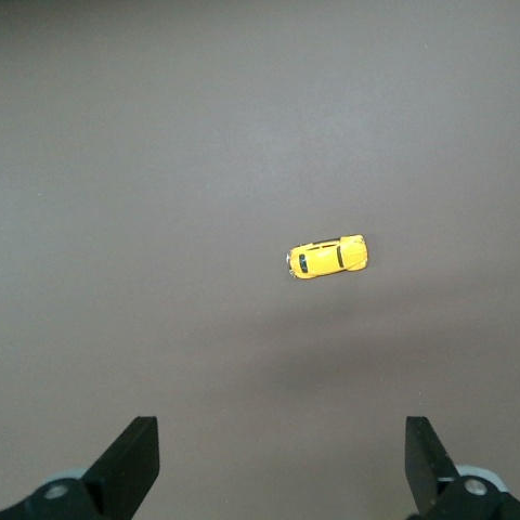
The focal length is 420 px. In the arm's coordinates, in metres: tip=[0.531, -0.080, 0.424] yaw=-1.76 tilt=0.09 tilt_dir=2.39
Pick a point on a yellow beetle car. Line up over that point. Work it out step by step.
Yellow beetle car: at (326, 257)
Going straight down, the gripper lands at: (317, 262)
Offset right in the image ≈ 0.012 m
Offset up in the image ≈ 0.006 m
Image right, in the arm's axes = (cos(yaw), sin(yaw)) = (cos(-1.76), sin(-1.76)) = (-0.188, -0.982)
Image up, in the arm's axes = (-sin(yaw), cos(yaw)) = (0.982, -0.188)
Move = offset right × image right + offset up × image up = 0.012 × (-0.188, -0.982) + 0.006 × (0.982, -0.188) = (0.004, -0.013) m
New position = tip + move = (0.531, -0.080) + (0.004, -0.013) = (0.535, -0.093) m
Length of the move = √(0.004² + (-0.013)²) = 0.014 m
Lined up to begin with (within 0.02 m)? 0.014 < 0.02, so yes
